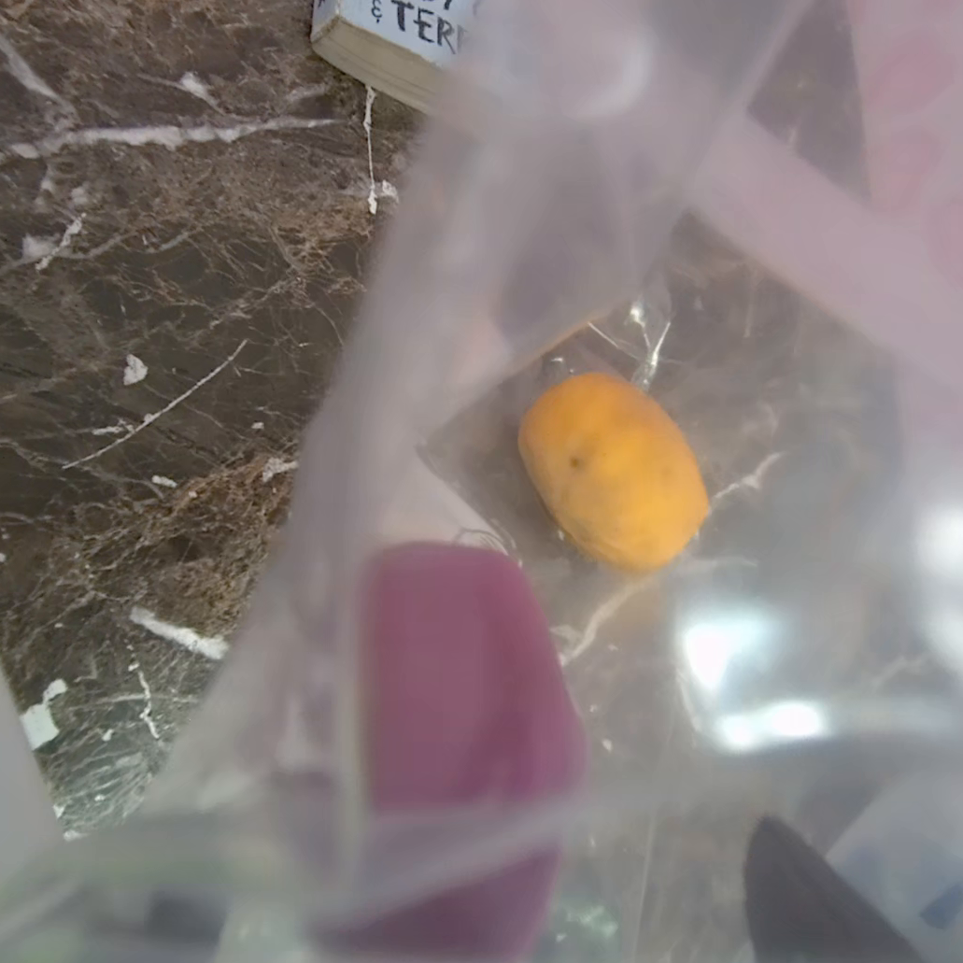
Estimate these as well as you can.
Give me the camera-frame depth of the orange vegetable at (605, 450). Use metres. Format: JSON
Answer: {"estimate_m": 0.245}
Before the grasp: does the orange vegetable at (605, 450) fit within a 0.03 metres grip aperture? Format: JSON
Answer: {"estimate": false}
